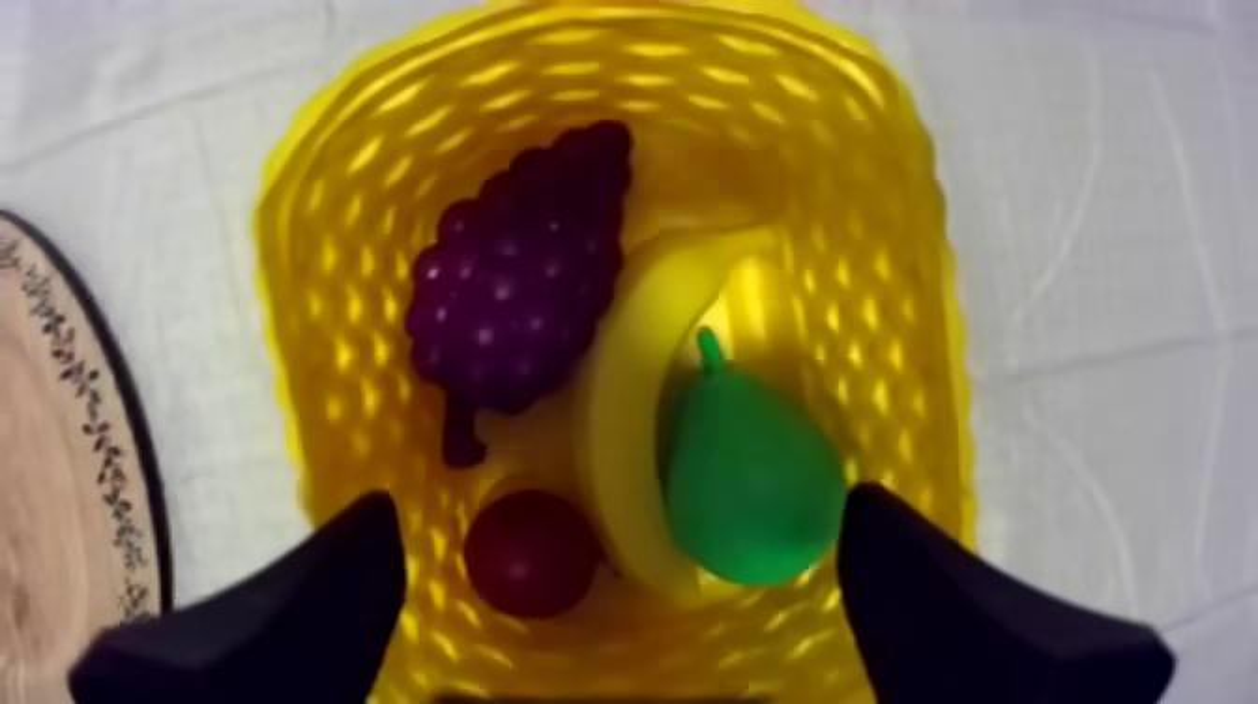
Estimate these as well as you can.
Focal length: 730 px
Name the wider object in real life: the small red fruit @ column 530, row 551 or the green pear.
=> green pear
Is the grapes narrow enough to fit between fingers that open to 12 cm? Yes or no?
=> Yes
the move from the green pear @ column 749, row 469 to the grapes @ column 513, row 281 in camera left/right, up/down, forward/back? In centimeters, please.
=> left by 7.5, up by 6.0, back by 0.9
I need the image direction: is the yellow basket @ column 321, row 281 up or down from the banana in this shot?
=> up
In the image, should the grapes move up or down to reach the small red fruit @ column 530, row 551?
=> down
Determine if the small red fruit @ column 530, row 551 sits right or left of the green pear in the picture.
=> left
